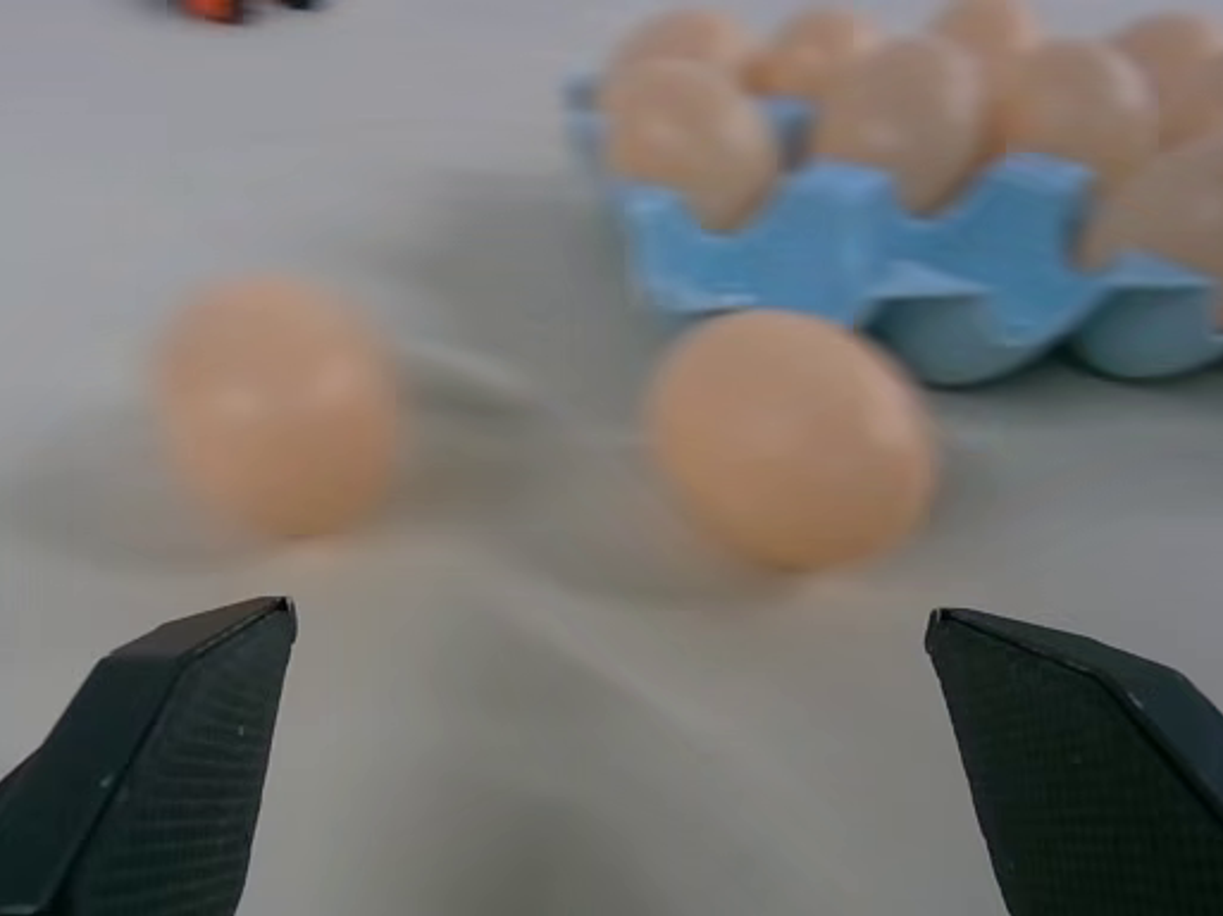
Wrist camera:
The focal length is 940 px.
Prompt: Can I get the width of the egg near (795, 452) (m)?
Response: Approximately 0.044 m.

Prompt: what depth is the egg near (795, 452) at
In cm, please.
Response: Approximately 14.1 cm.

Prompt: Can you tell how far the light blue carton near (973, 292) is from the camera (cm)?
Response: Approximately 17.5 cm.

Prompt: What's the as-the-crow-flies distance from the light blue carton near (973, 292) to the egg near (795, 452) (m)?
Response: Approximately 0.065 m.

